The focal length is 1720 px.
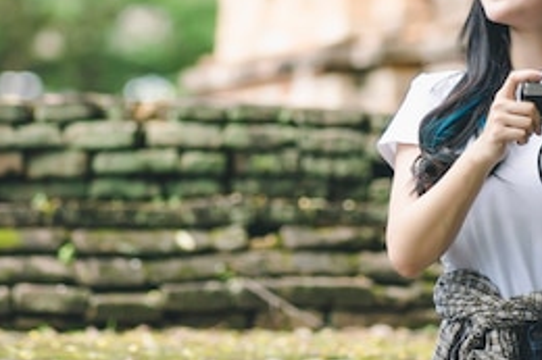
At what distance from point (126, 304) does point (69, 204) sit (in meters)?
0.58

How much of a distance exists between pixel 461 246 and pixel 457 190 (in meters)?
0.19

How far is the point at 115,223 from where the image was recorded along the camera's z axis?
647cm

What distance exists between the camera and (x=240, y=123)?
22.6 ft

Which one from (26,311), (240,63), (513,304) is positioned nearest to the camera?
(513,304)

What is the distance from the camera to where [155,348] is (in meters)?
5.13

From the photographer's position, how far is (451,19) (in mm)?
9805

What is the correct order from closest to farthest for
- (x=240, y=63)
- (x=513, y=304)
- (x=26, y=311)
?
(x=513, y=304)
(x=26, y=311)
(x=240, y=63)

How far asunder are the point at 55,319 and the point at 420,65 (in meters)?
4.28

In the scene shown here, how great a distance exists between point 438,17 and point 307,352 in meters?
5.24

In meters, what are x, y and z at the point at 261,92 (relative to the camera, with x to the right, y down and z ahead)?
(-0.06, -0.57, 11.25)

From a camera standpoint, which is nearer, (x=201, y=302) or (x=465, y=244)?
(x=465, y=244)

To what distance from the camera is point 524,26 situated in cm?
307

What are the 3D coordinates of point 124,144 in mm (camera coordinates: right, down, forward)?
(-574, -139, 6708)

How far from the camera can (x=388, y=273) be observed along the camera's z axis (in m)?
6.44

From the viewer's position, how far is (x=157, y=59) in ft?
66.8

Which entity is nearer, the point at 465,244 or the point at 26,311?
the point at 465,244

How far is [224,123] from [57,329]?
124 cm

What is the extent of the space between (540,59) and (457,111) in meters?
0.19

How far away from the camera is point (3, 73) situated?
2175 centimetres

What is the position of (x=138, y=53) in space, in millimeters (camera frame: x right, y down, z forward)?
(-1564, -1502, 20235)

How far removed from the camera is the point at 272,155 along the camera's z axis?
6.87 meters
